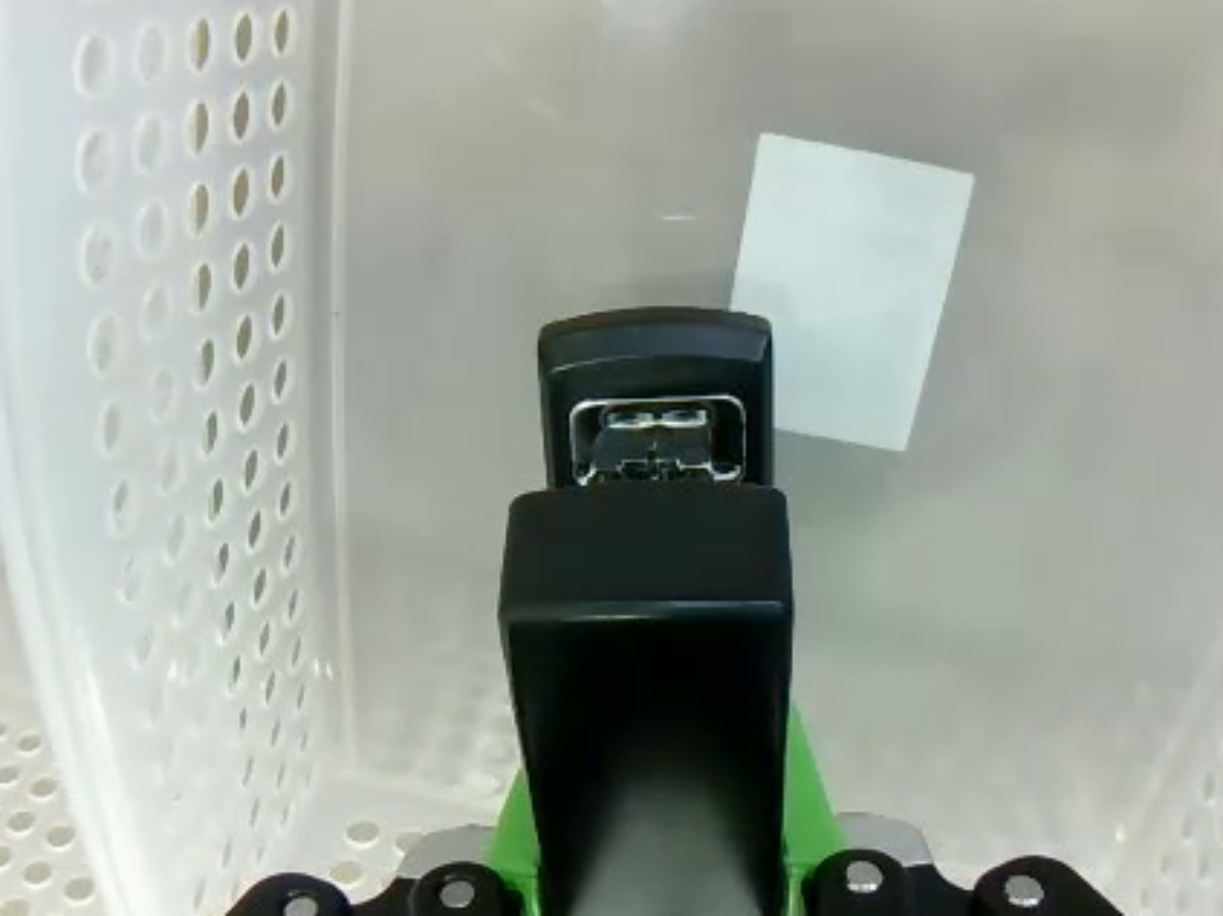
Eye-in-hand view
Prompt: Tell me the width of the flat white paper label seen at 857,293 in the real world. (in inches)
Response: 1.4

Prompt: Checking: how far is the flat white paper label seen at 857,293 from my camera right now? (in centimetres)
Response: 17.0

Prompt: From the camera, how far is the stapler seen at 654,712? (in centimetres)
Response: 9.5

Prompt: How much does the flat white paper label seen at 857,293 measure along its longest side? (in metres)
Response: 0.049

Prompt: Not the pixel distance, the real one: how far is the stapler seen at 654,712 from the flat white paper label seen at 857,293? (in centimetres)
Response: 9.7

